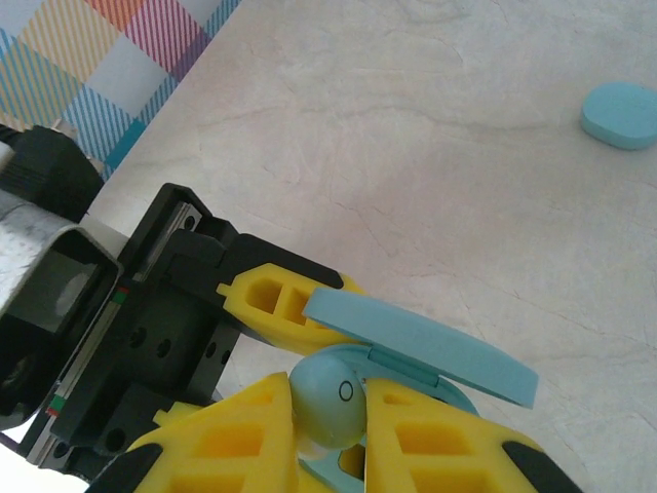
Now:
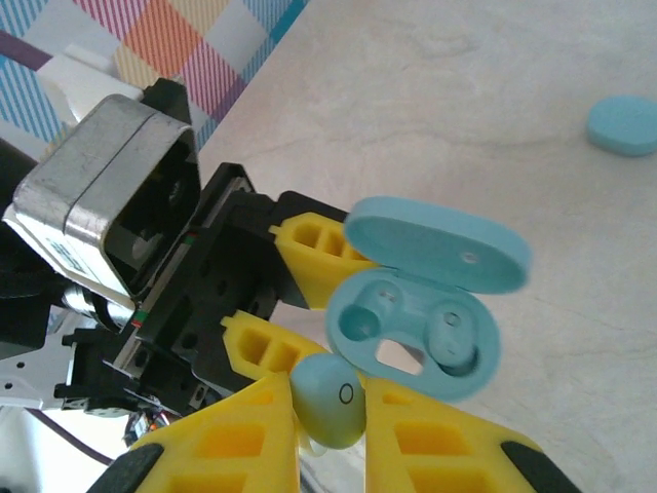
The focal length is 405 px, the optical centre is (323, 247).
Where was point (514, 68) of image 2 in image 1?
[507, 41]
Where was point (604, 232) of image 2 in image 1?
[591, 230]
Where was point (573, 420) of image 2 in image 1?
[547, 425]
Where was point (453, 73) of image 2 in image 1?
[440, 42]
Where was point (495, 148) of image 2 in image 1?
[482, 130]
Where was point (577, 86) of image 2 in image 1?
[573, 67]
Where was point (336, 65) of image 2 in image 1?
[311, 24]
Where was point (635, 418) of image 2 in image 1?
[610, 425]
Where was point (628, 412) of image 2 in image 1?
[603, 418]
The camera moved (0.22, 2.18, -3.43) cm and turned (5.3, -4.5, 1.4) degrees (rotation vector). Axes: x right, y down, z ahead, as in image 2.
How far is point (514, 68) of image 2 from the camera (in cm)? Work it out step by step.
Match in image 1: (507, 41)
Lens distortion: small
With the camera's turn undone = (507, 41) rotated by (-5.3, 4.5, -1.4) degrees = (533, 75)
Shift in x = 533 - 514 = 19 px
Pixels from centre = 533 - 323 = 210 px
Depth = (focal length * move right - pixels from centre * move ahead) / shift = (405 * 0.22 - 210 * (-3.43)) / 19 = (89.1 - (-720.3)) / 19 = 809.4 / 19 = 42.6 cm
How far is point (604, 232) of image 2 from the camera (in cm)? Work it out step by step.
Match in image 1: (591, 230)
Lens distortion: small
With the camera's turn undone = (591, 230) rotated by (-5.3, 4.5, -1.4) degrees = (639, 260)
Shift in x = 639 - 604 = 35 px
Pixels from centre = 639 - 323 = 316 px
Depth = (focal length * move right - pixels from centre * move ahead) / shift = (405 * 0.22 - 316 * (-3.43)) / 35 = (89.1 - (-1083.88)) / 35 = 1172.98 / 35 = 33.5 cm
